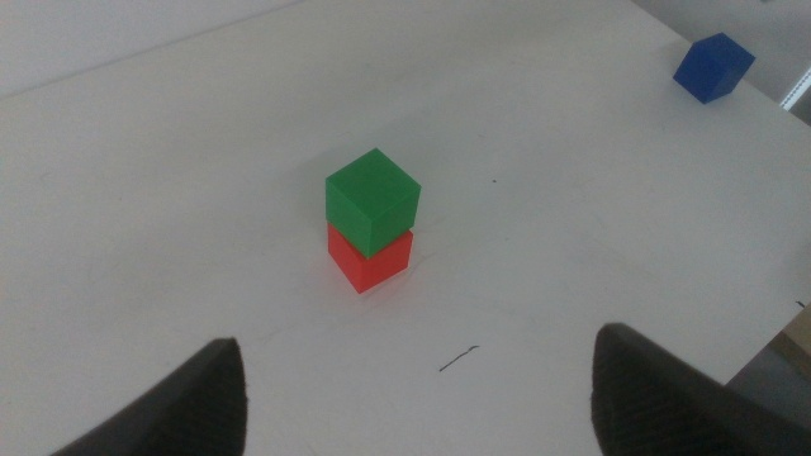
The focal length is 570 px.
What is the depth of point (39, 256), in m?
0.49
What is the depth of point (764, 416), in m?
0.08
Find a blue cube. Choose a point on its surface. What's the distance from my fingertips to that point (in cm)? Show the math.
Where the fingertips would meet: pixel (429, 368), depth ≈ 11.9 cm
Blue cube: pixel (712, 66), depth ≈ 62.8 cm
Ahead = object depth − fingertip depth = 62.8 − 11.9 = 50.9 cm
Right of the fingertips ≈ 32.4 cm
Down from the fingertips ≈ -20.8 cm
Straight-line distance = √(ahead² + right² + down²) = √(50.9² + 32.4² + (-20.8)²) = 63.8 cm
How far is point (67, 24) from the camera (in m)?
0.56
